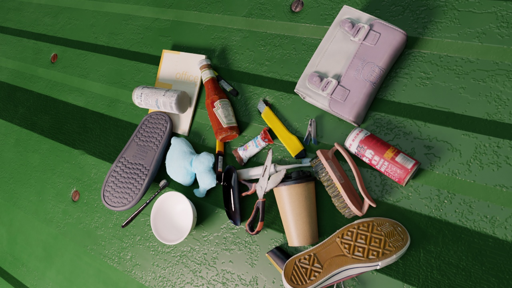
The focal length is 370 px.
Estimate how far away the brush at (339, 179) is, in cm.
70.8
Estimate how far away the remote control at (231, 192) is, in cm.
80.4
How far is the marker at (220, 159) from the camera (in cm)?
84.4
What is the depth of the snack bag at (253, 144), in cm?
82.4
